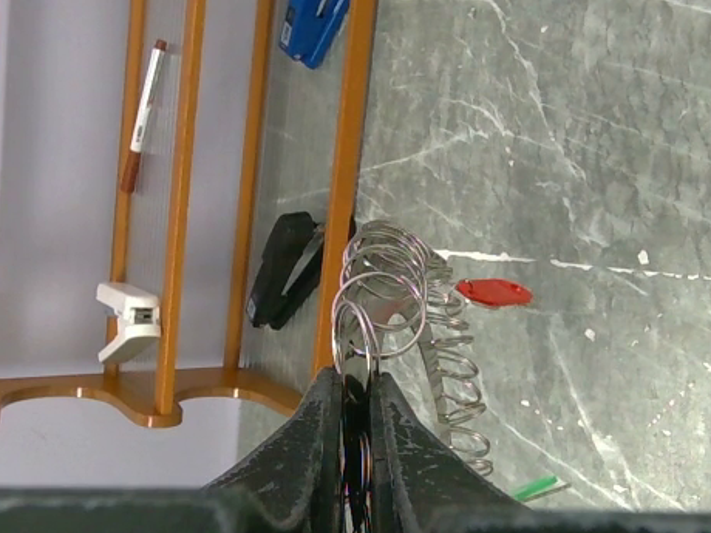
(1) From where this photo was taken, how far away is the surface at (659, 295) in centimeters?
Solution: 35.8
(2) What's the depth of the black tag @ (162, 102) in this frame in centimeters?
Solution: Black tag not found.
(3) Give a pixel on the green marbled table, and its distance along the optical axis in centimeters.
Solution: (676, 164), 35.7 cm
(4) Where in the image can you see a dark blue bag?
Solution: No dark blue bag in view.
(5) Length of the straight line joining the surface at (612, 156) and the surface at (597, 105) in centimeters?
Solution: 3.7
